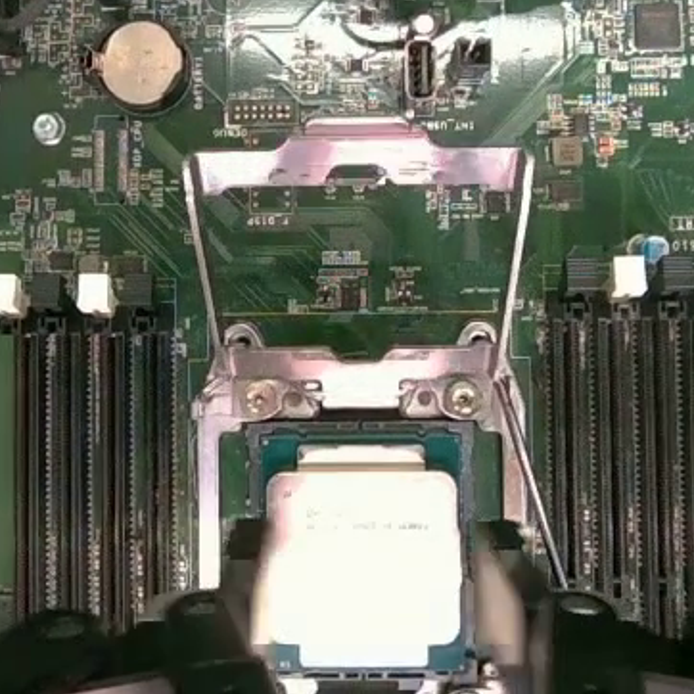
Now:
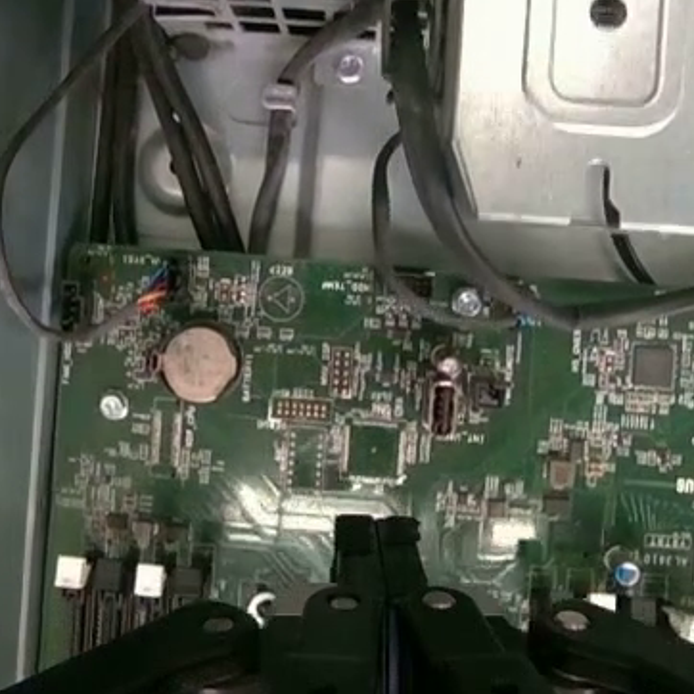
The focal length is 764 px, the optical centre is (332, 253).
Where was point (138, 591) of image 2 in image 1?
[85, 310]
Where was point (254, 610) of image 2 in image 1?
[227, 348]
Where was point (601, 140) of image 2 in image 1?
out of view
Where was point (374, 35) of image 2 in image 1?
out of view
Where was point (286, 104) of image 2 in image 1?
out of view
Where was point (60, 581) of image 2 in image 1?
out of view
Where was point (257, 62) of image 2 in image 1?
out of view
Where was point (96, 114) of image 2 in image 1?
out of view
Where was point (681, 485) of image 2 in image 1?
out of view
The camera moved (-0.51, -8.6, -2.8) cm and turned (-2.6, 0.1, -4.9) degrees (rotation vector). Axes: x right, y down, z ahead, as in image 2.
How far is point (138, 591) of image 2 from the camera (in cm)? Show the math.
In image 1: (85, 310)
Lens distortion: small
Corrected for the turn = (85, 310) rotated by (2.6, -0.1, 4.9) degrees = (81, 254)
Disparity in y = 254 - 591 = -337 px
Pixels from centre = 254 - 253 = 1 px
Depth = (focal length * move down - pixels from centre * move ahead) / disparity = (764 * (-8.6) - 1 * (-2.8)) / (-337) = (-6570.4 - (-2.8)) / (-337) = -6567.6 / (-337) = 19.5 cm
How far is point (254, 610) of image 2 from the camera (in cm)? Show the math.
In image 1: (227, 348)
Lens distortion: small
Corrected for the turn = (227, 348) rotated by (2.6, -0.1, 4.9) degrees = (220, 304)
Disparity in y = 304 - 610 = -306 px
Pixels from centre = 304 - 253 = 51 px
Depth = (focal length * move down - pixels from centre * move ahead) / disparity = (764 * (-8.6) - 51 * (-2.8)) / (-306) = (-6570.4 - (-142.8)) / (-306) = -6427.6 / (-306) = 21.0 cm
